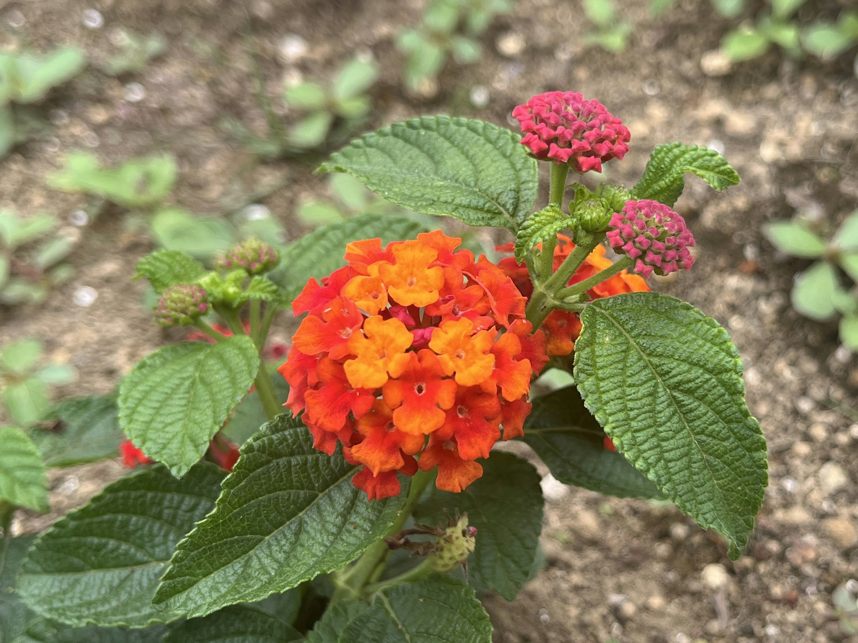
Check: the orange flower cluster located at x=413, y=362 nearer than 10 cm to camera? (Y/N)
N

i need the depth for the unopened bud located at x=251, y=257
21.3 cm

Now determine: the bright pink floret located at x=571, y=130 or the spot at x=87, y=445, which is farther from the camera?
the spot at x=87, y=445

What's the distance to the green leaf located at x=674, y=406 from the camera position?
17.2 cm

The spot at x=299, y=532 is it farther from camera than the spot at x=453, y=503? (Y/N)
N

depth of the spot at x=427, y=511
20.9 cm

